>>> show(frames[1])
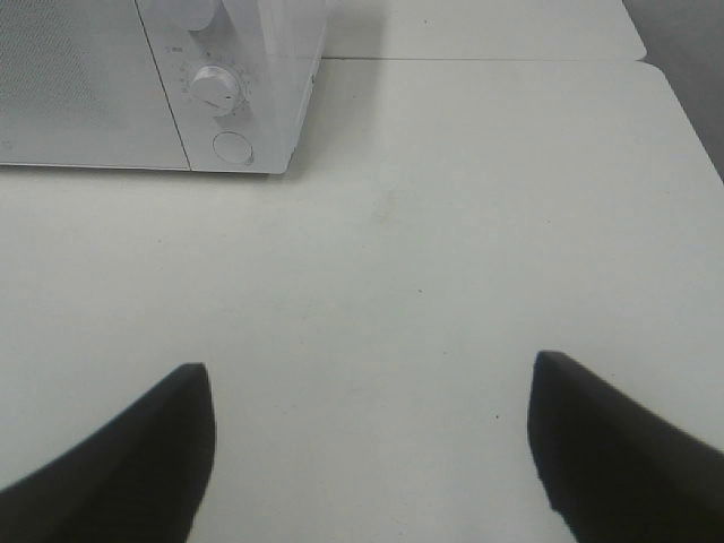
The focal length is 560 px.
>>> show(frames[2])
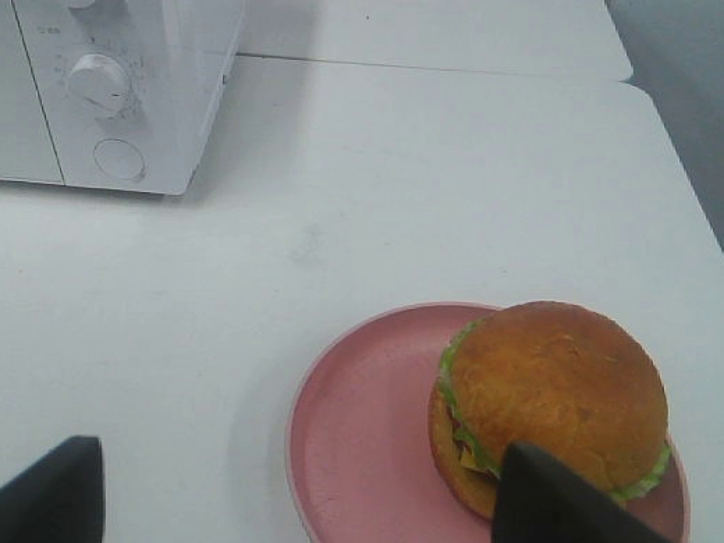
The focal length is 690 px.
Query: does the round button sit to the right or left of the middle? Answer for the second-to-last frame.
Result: left
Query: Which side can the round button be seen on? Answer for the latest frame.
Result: left
